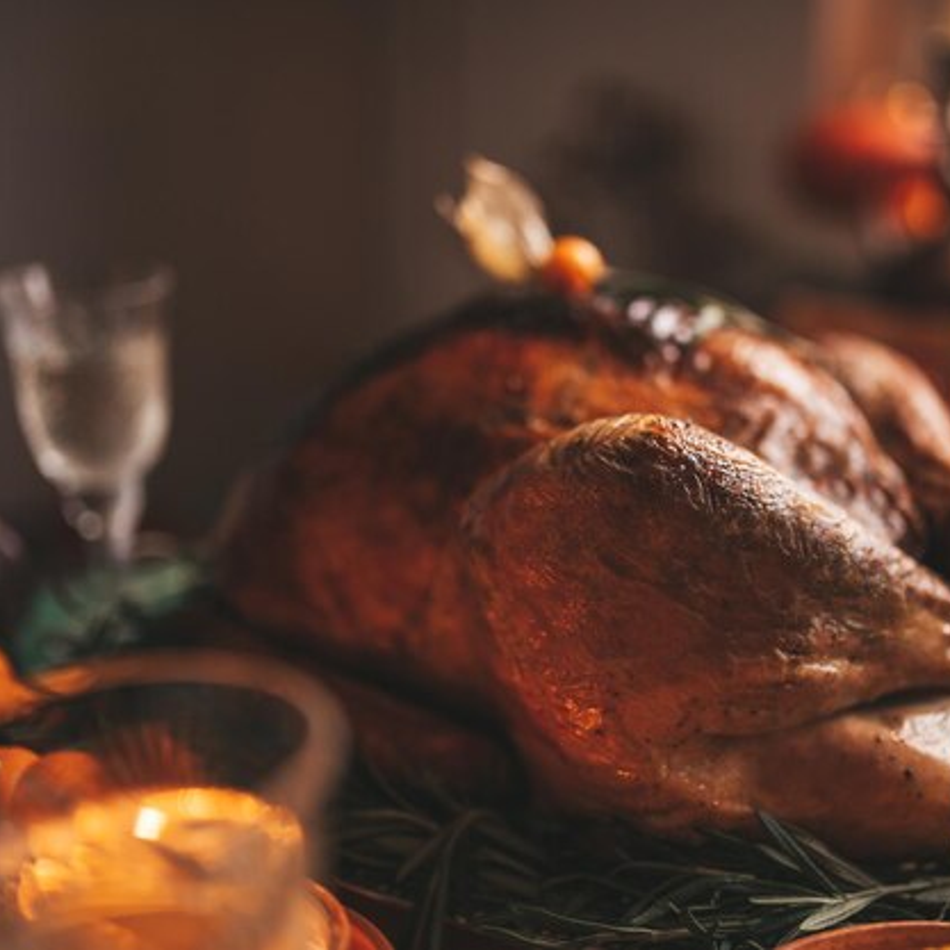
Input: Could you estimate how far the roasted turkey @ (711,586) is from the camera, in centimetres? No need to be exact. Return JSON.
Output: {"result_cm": 81}
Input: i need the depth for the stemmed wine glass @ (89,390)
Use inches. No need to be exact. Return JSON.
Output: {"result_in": 42}
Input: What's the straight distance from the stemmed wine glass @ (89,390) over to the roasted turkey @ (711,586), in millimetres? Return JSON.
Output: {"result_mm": 383}
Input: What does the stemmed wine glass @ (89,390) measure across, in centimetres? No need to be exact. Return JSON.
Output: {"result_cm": 7}
